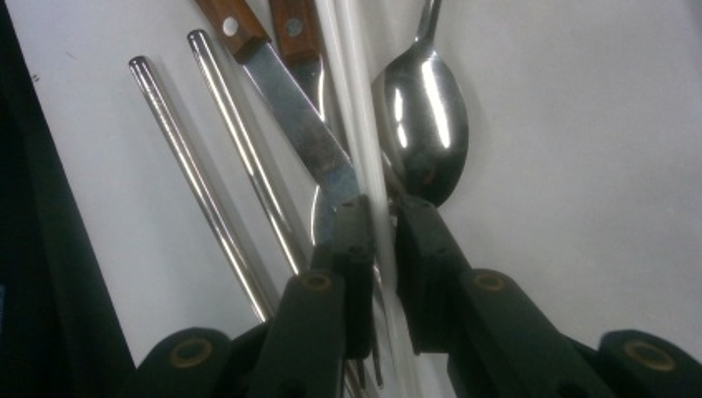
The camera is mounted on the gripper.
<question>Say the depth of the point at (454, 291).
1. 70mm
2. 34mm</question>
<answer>1. 70mm</answer>
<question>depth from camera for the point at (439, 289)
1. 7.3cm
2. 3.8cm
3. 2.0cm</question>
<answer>1. 7.3cm</answer>
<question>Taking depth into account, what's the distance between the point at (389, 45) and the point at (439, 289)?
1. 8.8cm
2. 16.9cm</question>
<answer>1. 8.8cm</answer>
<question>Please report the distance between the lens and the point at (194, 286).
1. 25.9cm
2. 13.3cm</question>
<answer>2. 13.3cm</answer>
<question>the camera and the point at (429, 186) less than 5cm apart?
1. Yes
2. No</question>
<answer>2. No</answer>
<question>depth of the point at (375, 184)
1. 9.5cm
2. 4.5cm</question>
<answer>1. 9.5cm</answer>
